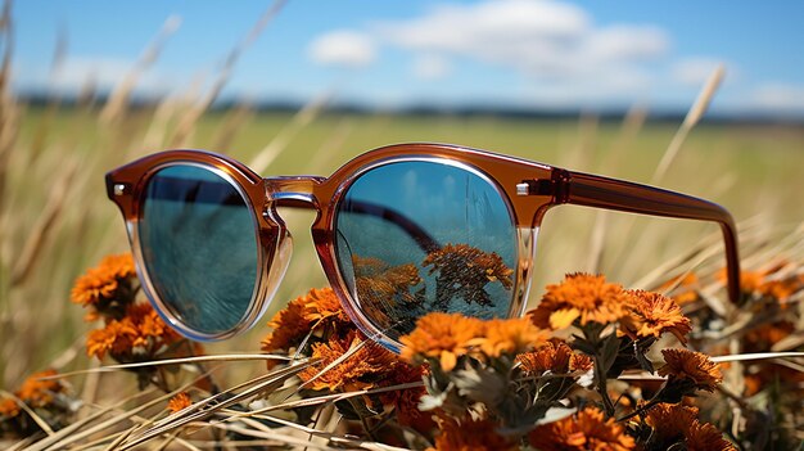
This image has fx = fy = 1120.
Operator: For a two-finger grasp, how wide is the blue tinted lens at (x=425, y=244)?
Robot: 5.1 centimetres wide.
Operator: The sunglasses temple arm at (x=653, y=207) is how far from the camera?
Robot: 32.6 centimetres.
Operator: camera to the sunglasses at (x=364, y=231) distance pls
Robot: The camera is 35.2 centimetres from the sunglasses at (x=364, y=231).
